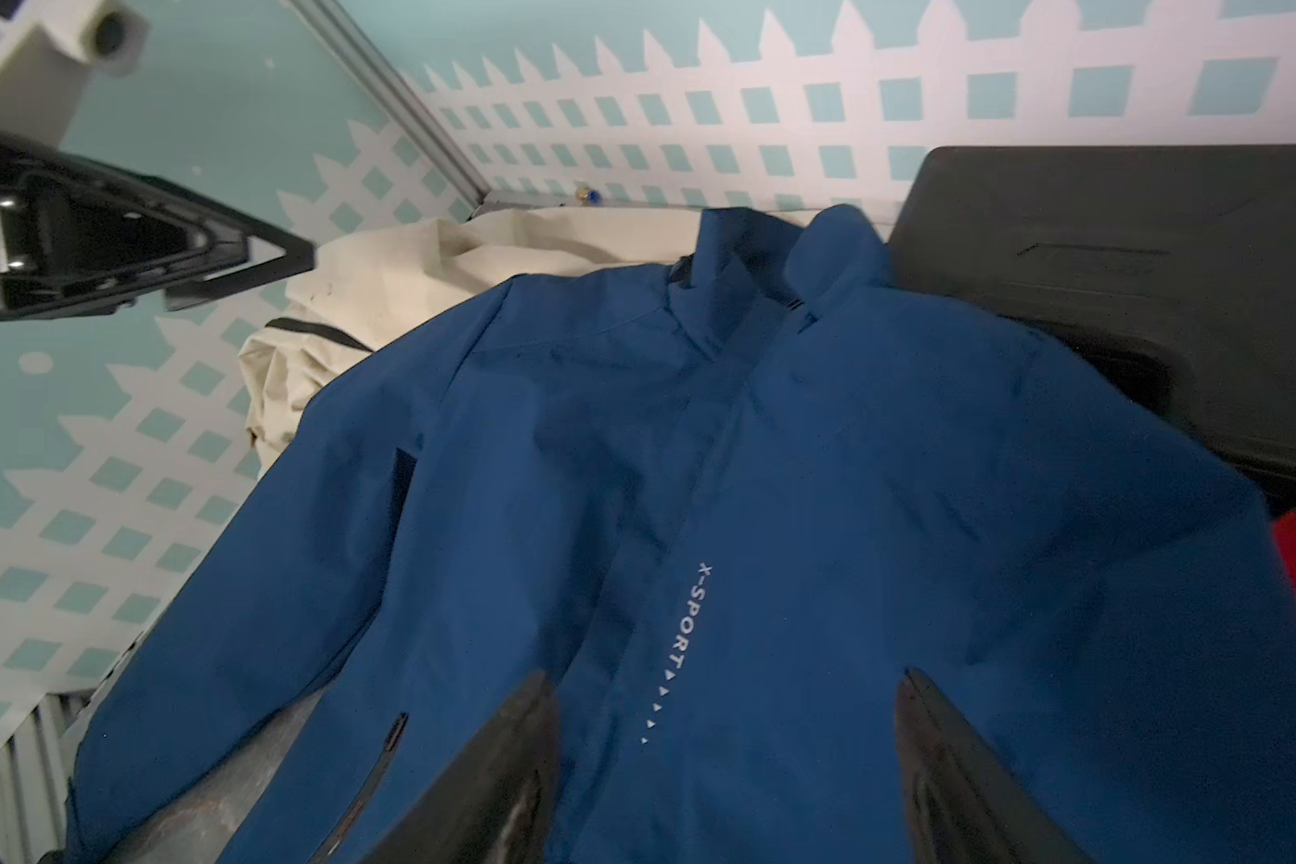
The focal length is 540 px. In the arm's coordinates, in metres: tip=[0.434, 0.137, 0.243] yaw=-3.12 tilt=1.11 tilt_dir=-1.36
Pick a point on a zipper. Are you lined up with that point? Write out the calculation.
Zipper: pixel (334, 842)
Where the gripper would land if lowered vertically: (873, 777)
Gap right in the image ≈ -0.353 m
Gap up in the image ≈ -0.027 m
Image right, in the arm's axes = (cos(yaw), sin(yaw)) = (cos(-3.12), sin(-3.12)) = (-1.000, -0.022)
Image up, in the arm's axes = (-sin(yaw), cos(yaw)) = (0.022, -1.000)
Move = gap right × image right + gap up × image up = -0.353 × (-1.000, -0.022) + (-0.027) × (0.022, -1.000) = (0.352, 0.035) m
New position = tip + move = (0.434, 0.137) + (0.352, 0.035) = (0.786, 0.172) m
Length of the move = √(0.352² + 0.035²) = 0.354 m
Lined up (within 0.02 m)? 0.354 ≥ 0.02, so no
